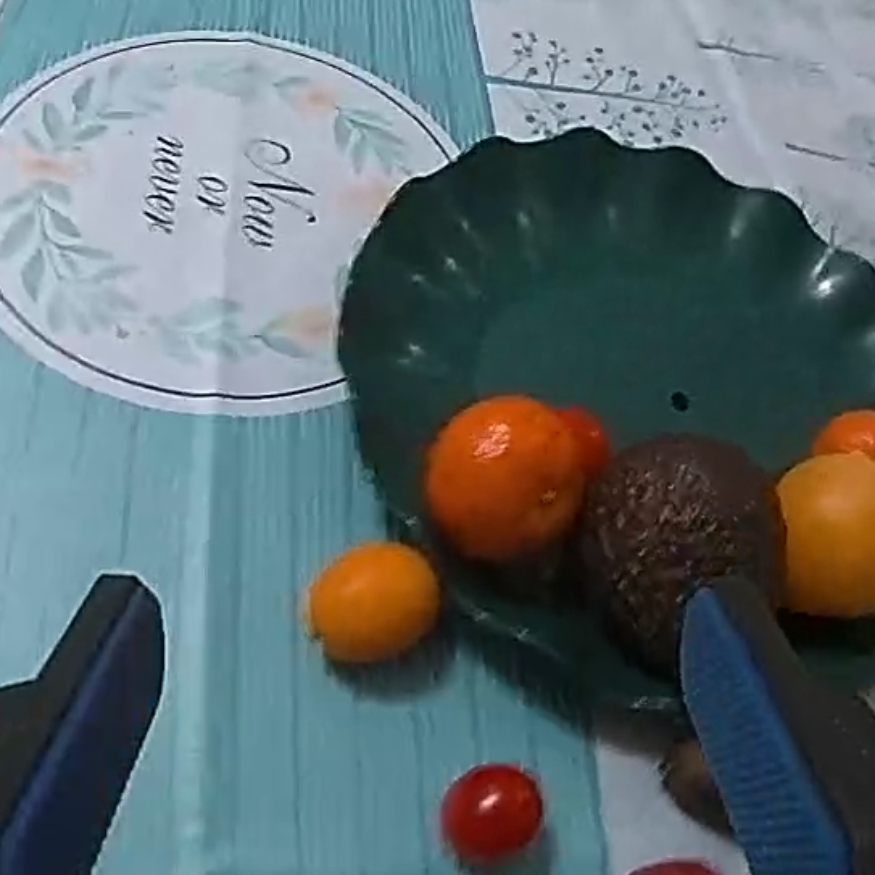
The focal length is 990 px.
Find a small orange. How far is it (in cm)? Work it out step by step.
Pixel: (500, 471)
Endpoints: (429, 515), (578, 441)
Span in pixels = sqrt((578 - 429)^2 + (515 - 441)^2) = 166 px
True span ≈ 4.5 cm
Distance = focal length * true span / span in pixels = 990 * 4.5 / 166 = 26.8 cm
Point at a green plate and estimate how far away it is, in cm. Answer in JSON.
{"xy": [598, 274], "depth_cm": 37.9}
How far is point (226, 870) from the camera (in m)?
0.226
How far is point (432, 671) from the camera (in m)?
0.274
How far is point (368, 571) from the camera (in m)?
0.259
